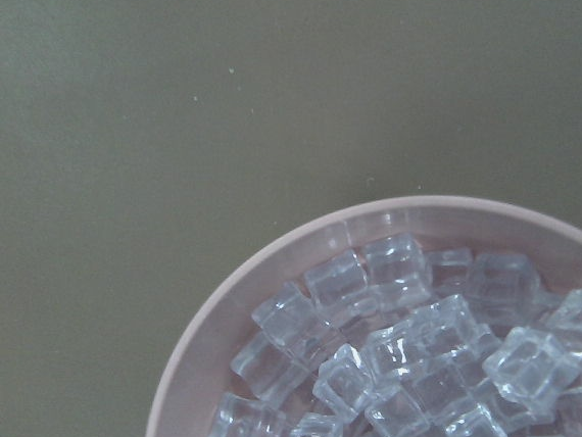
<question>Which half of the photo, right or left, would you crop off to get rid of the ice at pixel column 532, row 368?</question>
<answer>right</answer>
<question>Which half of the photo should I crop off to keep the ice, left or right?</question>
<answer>left</answer>
